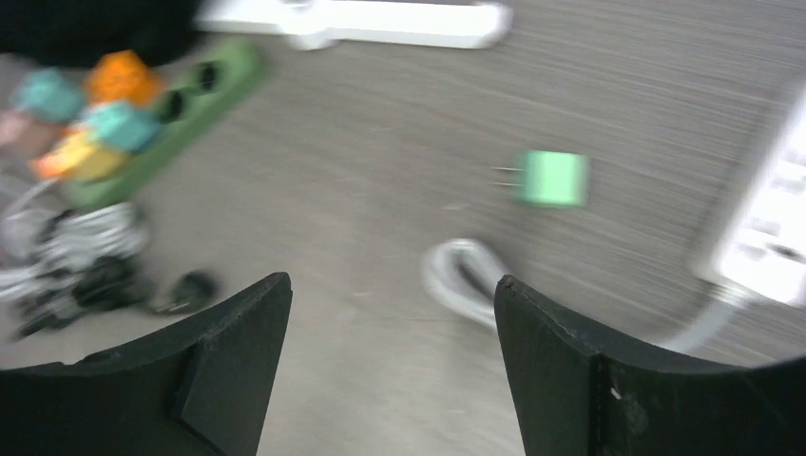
Q: Sweeping your gaze from the left side of the picture, which of the white strip at pixel 765,214 or the loose green plug at pixel 554,180 would you notice earlier?
A: The loose green plug.
Q: Which way should a wrist camera swing, right or left, to re-center its view from the loose green plug at pixel 554,180 to the white strip at pixel 765,214?
A: Right.
